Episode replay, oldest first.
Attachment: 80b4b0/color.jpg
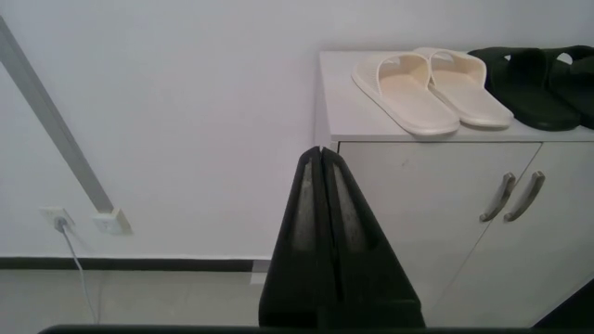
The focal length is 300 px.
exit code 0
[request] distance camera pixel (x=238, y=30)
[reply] Depth: 49.0 cm.
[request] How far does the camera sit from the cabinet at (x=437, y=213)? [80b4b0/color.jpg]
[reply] The depth is 38.9 cm.
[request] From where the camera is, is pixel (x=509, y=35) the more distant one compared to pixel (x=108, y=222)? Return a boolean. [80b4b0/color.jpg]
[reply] False
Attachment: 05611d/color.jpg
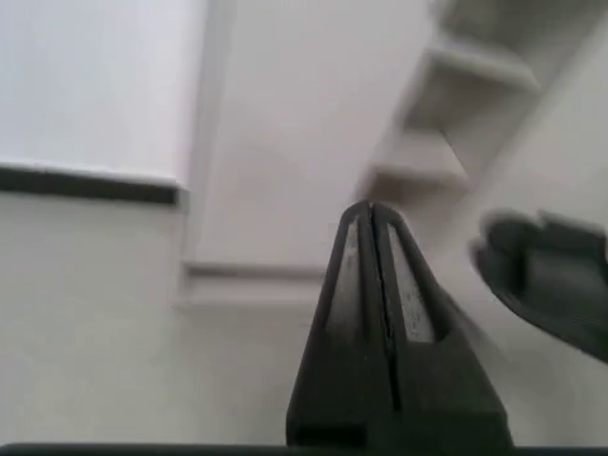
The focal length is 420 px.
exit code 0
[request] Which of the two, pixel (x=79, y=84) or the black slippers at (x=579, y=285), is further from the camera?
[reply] Pixel (x=79, y=84), it's more distant.
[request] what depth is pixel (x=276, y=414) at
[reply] Approximately 67.6 cm.
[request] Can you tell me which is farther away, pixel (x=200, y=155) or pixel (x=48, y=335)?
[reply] Probably pixel (x=48, y=335).
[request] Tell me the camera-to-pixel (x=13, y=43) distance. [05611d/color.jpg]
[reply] The depth is 58.1 cm.
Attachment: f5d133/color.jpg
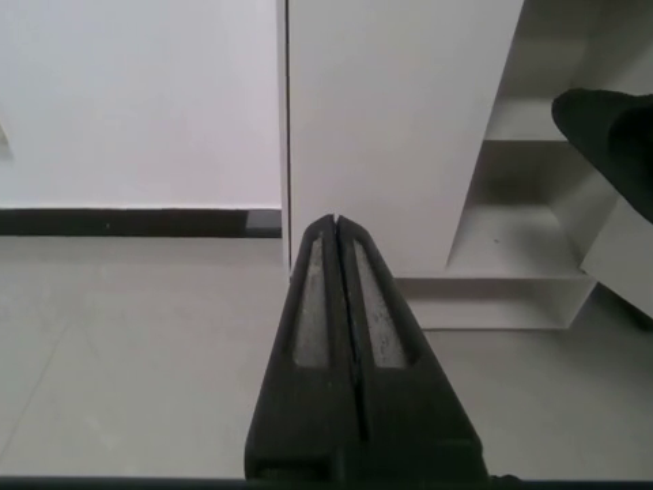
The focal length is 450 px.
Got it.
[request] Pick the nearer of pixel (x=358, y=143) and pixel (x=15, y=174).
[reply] Pixel (x=358, y=143), it seems.
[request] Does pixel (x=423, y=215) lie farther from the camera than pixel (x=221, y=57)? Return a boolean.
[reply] False
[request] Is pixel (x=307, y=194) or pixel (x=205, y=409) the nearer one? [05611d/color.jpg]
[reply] Pixel (x=307, y=194), I think.
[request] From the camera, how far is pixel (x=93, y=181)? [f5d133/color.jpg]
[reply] Depth: 77.2 cm.
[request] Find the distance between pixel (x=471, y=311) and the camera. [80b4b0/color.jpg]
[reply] 59.3 cm from the camera.
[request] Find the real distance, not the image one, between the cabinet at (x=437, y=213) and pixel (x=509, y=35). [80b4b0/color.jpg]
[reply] Roughly 35.9 cm.
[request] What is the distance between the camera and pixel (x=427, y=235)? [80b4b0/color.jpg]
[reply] The camera is 42.1 cm from pixel (x=427, y=235).
